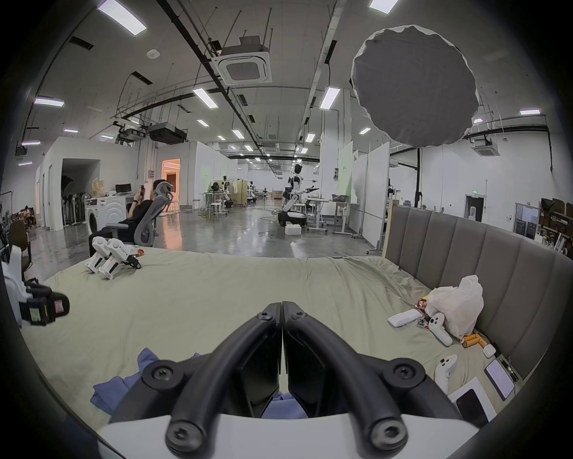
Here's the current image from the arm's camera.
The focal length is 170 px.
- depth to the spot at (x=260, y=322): 0.08 metres.
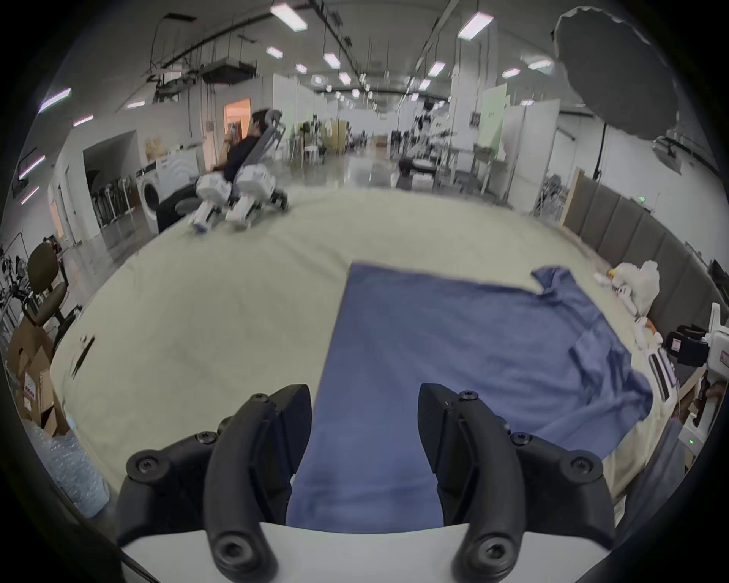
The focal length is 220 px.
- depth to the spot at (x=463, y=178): 4.11 metres.
